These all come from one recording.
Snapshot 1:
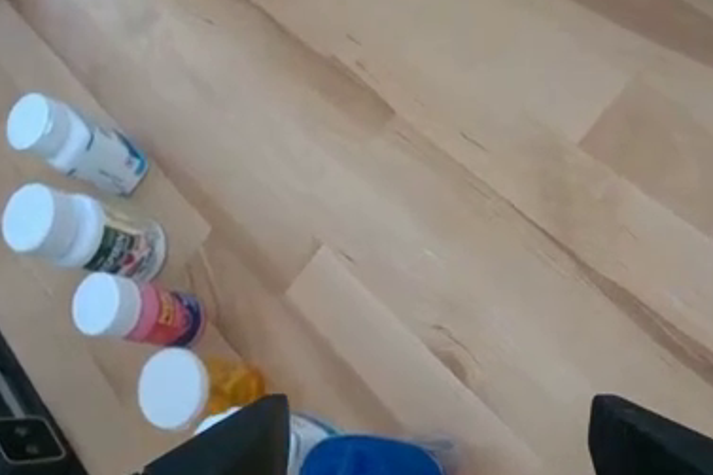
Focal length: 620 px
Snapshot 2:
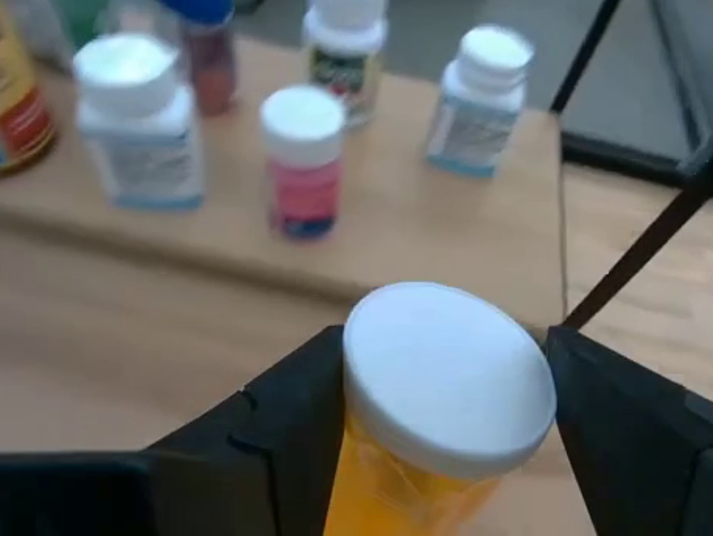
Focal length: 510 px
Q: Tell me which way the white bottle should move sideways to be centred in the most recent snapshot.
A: Right.
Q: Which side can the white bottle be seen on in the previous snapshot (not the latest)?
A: Left.
